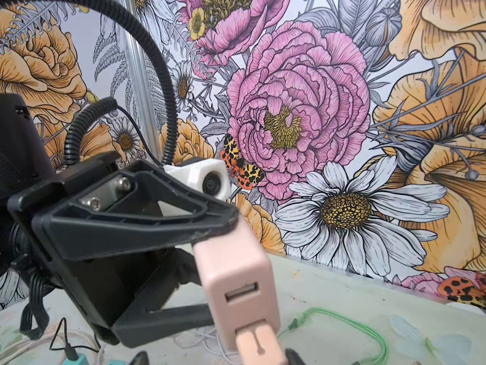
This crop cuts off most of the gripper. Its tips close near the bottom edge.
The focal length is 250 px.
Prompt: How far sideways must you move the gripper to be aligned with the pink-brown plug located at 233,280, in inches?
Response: Right 0.2 inches.

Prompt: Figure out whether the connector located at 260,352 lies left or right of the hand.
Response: Right.

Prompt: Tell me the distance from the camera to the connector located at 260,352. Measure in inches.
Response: 3.5 inches.

